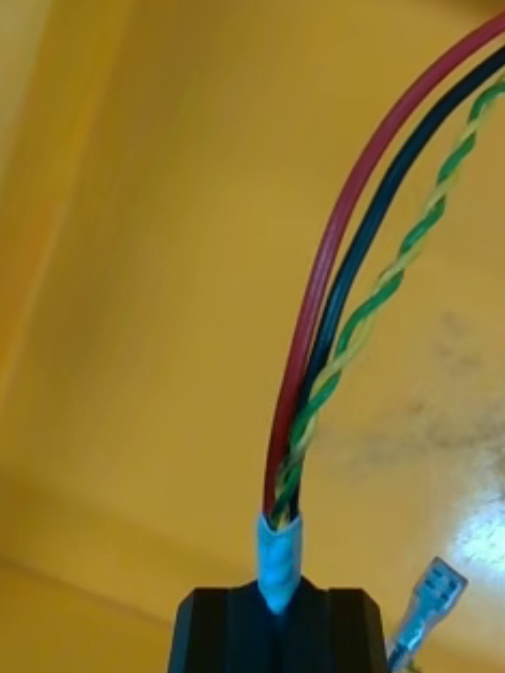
1. Less than 10 centimetres from the camera: is that where the point at (323, 65) is?
No.
2. What's the distance from my viewpoint to the point at (3, 573)?
34 centimetres.
3. Which of the point at (439, 390) or the point at (456, 142) is the shorter distance from the camera?
The point at (456, 142).
